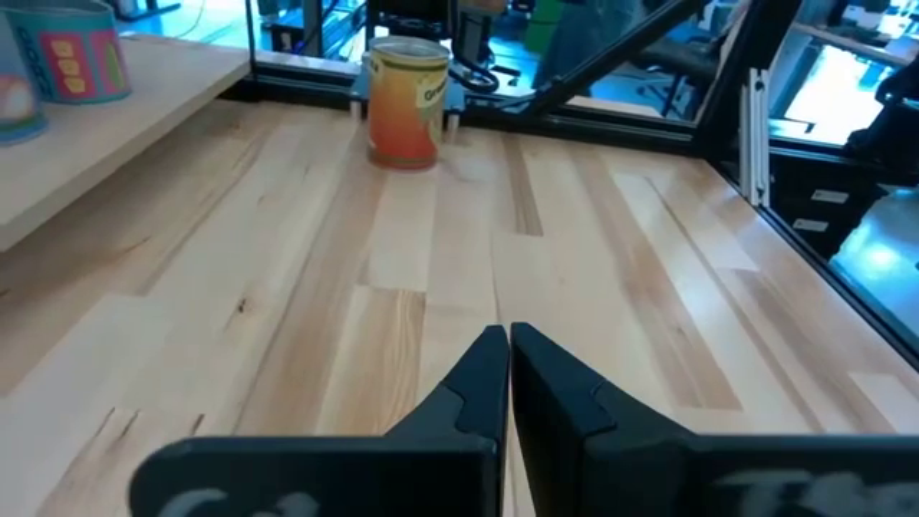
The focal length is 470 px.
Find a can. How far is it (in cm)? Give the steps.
Location: (409, 59)
Edge pixels: (398, 167), (410, 38)
Apparent size = √((410 - 398)² + (167 - 38)²) = 130 px
Real size ≈ 10.6 cm
Distance from the camera = focal length × real size / apparent size = 470 × 10.6 / 130 = 38.3 cm
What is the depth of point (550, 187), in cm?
43.7
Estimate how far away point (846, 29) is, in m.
3.02
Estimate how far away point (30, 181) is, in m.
0.25
